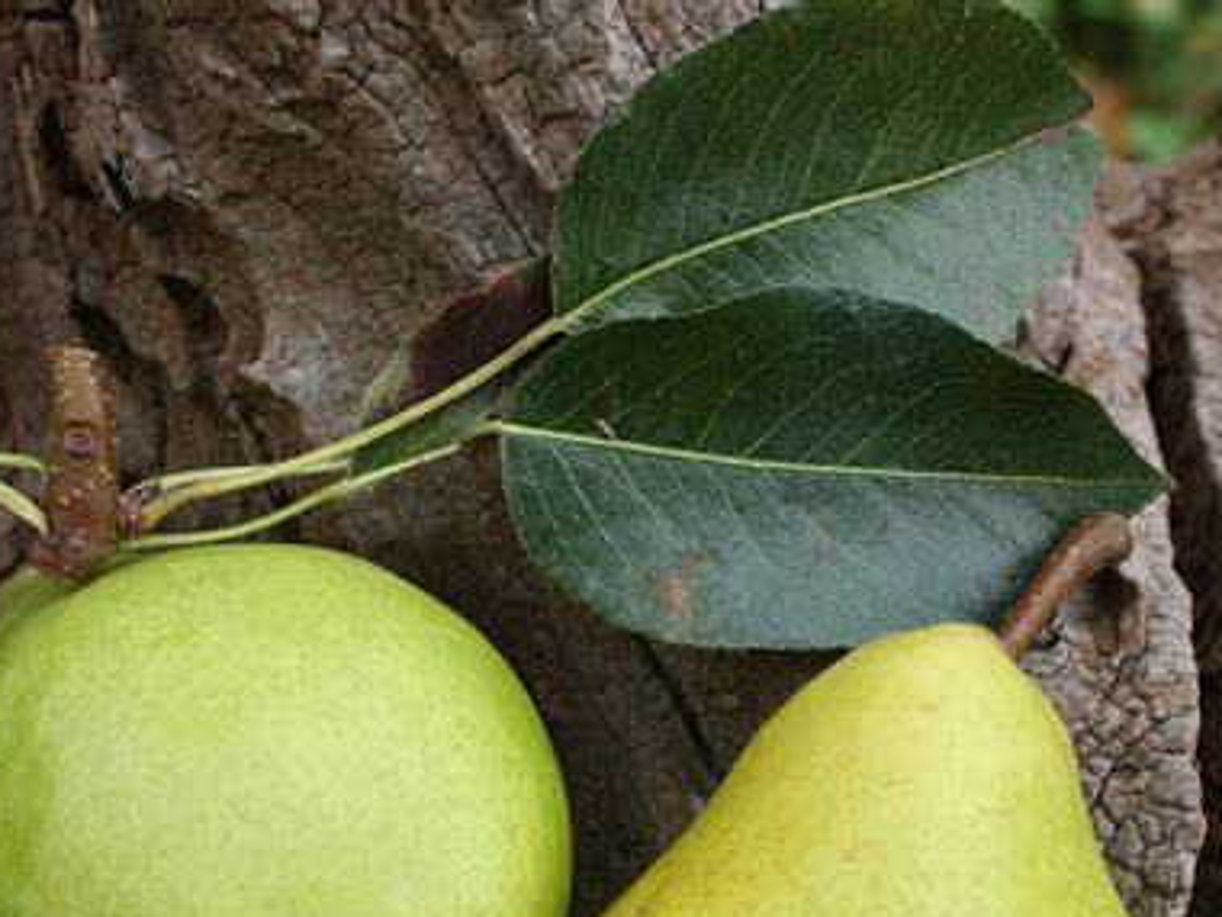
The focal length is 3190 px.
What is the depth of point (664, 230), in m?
0.375
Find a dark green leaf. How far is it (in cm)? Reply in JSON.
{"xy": [799, 471], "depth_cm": 37.0}
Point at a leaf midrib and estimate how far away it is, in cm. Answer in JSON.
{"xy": [808, 464], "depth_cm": 37.0}
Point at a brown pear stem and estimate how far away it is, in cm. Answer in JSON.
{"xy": [78, 468], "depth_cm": 36.2}
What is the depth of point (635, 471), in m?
0.371
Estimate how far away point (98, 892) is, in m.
0.330
